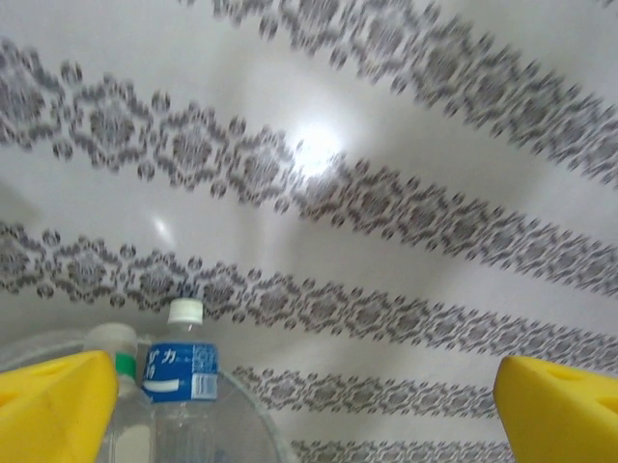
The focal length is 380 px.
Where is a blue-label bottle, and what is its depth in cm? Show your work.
Pixel: (182, 371)
Endpoints: (143, 379), (216, 382)
Size in pixels = √((216 - 143)² + (382 - 379)²) = 73 px
Physical size ≈ 6.0 cm
Depth = focal length × physical size / size in pixels = 380 × 6.0 / 73 = 31.2 cm
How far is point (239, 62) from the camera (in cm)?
28.4
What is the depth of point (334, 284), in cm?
41.2
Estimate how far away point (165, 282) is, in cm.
35.9
